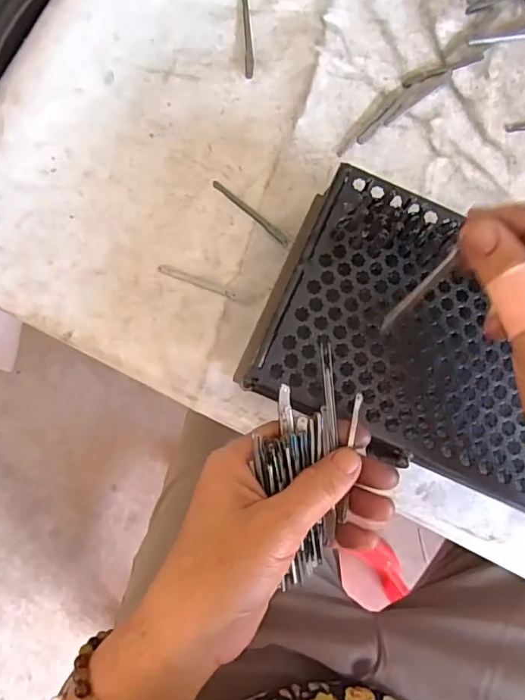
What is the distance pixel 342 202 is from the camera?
11.83 inches

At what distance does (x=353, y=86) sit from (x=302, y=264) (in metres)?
0.175

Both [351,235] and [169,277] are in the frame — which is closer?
[351,235]

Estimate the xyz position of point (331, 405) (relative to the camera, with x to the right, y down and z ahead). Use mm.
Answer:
(36, 29, 271)

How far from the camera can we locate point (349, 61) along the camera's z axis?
0.380 m

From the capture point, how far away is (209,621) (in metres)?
0.216

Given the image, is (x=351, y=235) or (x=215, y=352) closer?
(x=351, y=235)

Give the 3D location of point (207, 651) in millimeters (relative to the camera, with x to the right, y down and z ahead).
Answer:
(-23, 128, 220)

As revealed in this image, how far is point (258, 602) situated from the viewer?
23.4 centimetres

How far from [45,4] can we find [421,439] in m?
0.391

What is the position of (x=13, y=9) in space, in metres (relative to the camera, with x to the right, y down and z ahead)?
(-0.176, -0.240, 0.358)

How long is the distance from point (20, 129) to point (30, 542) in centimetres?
76.4

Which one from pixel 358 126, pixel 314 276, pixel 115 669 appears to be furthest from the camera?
pixel 358 126

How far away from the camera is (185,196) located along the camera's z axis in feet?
1.167

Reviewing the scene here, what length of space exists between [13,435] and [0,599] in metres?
0.274

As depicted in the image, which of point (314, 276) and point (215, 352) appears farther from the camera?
point (215, 352)

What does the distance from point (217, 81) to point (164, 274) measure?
14.9 centimetres

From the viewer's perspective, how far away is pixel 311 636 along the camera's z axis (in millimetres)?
374

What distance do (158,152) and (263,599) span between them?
290mm

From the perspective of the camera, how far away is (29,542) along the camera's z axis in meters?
0.890

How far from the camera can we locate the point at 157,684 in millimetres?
211

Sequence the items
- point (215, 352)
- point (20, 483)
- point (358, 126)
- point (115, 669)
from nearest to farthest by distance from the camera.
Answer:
point (115, 669) → point (215, 352) → point (358, 126) → point (20, 483)

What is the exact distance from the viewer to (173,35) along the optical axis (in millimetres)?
371
